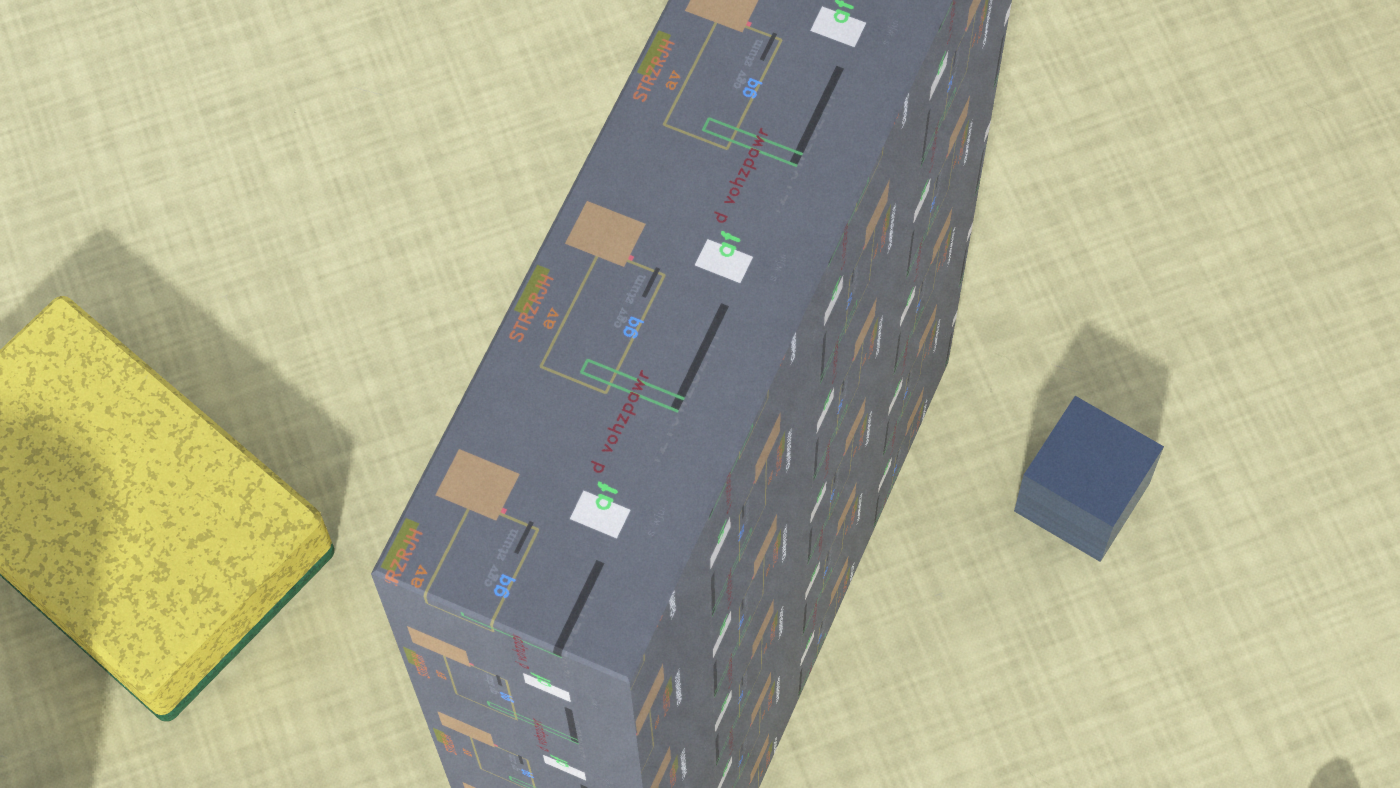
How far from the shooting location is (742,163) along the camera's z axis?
532 mm

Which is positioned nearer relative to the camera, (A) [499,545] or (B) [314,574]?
(A) [499,545]

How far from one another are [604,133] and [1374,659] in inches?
14.30

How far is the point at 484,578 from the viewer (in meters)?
0.499

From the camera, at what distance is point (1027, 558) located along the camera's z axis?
809 mm

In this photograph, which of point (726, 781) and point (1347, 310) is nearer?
point (726, 781)

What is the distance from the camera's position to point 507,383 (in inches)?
20.24

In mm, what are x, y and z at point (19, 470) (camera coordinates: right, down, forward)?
(-200, 22, 792)

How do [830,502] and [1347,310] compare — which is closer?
[830,502]

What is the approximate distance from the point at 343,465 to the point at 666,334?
32.5 cm

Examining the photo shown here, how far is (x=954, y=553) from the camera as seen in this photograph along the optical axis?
81.0 cm

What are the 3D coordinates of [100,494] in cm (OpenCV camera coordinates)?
(-17.5, 2.9, 78.9)

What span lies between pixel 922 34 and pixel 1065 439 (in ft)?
0.887

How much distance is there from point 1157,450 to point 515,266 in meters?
0.209

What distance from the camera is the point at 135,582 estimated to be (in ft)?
2.552

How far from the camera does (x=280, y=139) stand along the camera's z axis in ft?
2.852

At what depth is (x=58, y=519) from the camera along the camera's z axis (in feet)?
2.578
